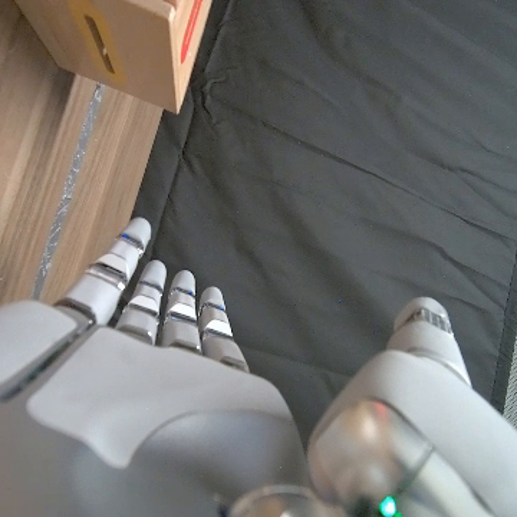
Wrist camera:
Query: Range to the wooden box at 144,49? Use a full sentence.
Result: The distance between the lens and the wooden box at 144,49 is 172 mm.
